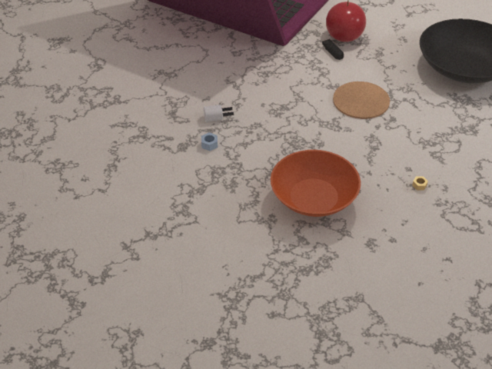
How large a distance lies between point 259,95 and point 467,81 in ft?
1.154

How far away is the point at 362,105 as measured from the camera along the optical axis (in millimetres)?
1261

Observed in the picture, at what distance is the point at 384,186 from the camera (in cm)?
113.5

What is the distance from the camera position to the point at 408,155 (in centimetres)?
118.1

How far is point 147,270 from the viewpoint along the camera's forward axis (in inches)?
40.45

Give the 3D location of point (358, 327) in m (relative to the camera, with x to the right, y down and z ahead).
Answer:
(0.144, 0.182, 0.961)

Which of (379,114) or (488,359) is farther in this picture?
(379,114)

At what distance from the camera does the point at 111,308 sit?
984 mm

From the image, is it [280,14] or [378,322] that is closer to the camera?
[378,322]

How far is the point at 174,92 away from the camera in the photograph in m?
1.296

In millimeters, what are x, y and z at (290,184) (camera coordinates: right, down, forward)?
(67, -1, 1130)

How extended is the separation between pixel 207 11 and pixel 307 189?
0.466m

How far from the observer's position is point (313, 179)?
1141mm

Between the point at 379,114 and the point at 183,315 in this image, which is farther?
the point at 379,114

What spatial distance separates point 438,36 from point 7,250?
0.832 meters

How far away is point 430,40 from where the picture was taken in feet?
4.436

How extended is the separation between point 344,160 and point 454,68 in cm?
34.8
